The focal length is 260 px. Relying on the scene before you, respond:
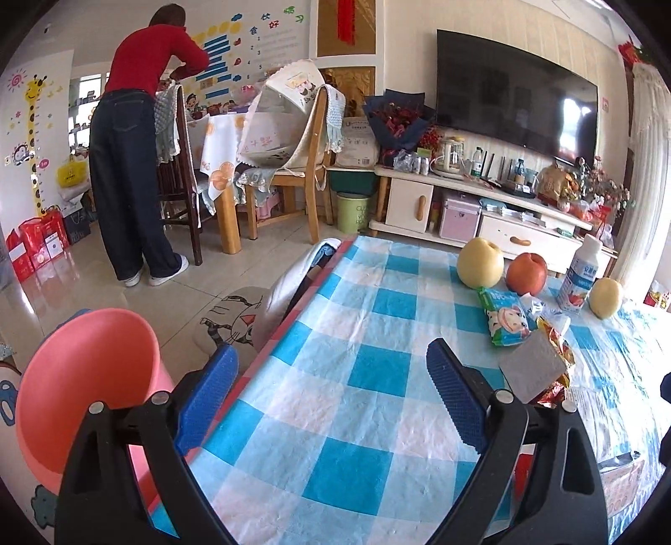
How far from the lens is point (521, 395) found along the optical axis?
0.188 meters

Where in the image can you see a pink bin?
(83,377)

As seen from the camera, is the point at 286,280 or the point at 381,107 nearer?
the point at 286,280

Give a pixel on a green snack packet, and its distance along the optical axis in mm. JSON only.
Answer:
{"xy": [505, 317], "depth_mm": 271}

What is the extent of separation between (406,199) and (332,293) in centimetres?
120.1

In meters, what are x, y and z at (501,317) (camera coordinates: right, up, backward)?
(0.216, -0.056, -0.271)

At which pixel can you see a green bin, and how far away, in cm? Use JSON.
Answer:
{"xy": [355, 212], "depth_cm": 157.3}

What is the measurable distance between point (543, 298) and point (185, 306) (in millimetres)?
1227

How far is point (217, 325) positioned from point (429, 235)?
1.240 metres

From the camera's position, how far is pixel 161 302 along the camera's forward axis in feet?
3.339

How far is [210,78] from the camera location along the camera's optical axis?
1.649 metres

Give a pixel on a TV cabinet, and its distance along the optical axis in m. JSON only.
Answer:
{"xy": [482, 201], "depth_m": 1.307}

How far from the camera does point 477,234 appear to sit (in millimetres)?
1308

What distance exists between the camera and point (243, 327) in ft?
1.796

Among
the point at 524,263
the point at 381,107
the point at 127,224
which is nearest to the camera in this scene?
the point at 524,263

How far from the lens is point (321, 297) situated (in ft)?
1.078

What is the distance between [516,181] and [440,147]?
567 mm

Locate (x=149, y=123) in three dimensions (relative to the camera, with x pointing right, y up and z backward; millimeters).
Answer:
(-802, 667, -775)

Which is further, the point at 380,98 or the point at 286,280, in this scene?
the point at 380,98

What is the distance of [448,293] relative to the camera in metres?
0.353

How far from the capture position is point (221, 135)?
1047mm
